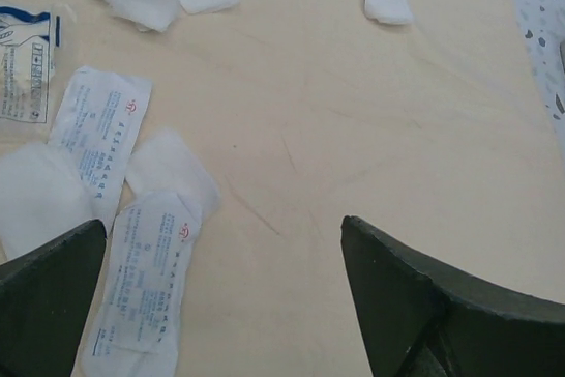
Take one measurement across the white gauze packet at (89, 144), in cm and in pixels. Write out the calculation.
Real span ≈ 5.0 cm
Edges: (50, 133), (129, 156)
Span in the image = √((129 − 50)² + (156 − 133)²) = 82 px
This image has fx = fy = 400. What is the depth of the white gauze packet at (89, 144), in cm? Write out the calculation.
Depth = focal length × real span ÷ span in the image = 400 × 5.0 ÷ 82 = 24.4 cm
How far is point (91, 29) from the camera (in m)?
0.287
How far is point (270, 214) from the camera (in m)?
0.286
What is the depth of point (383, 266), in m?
0.107
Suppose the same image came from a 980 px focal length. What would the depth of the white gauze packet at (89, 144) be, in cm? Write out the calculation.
Depth = focal length × real span ÷ span in the image = 980 × 5.0 ÷ 82 = 59.8 cm
